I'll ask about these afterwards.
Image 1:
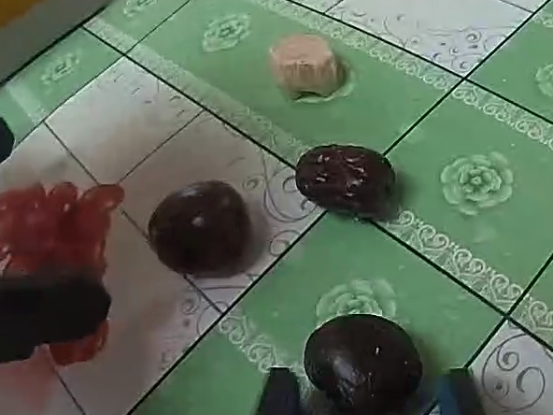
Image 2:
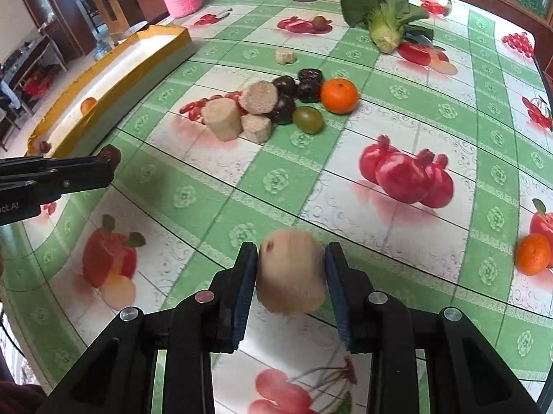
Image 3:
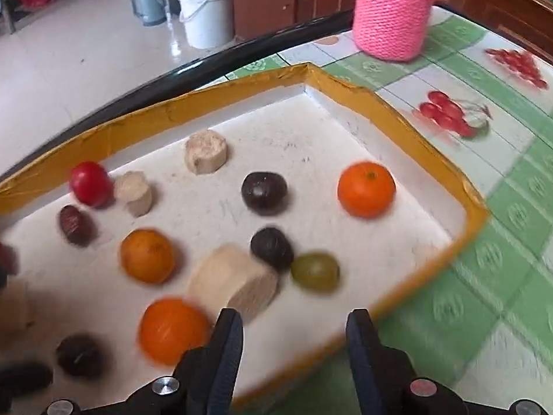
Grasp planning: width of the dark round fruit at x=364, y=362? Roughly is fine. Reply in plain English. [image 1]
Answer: The dark round fruit at x=364, y=362: about 25 mm.
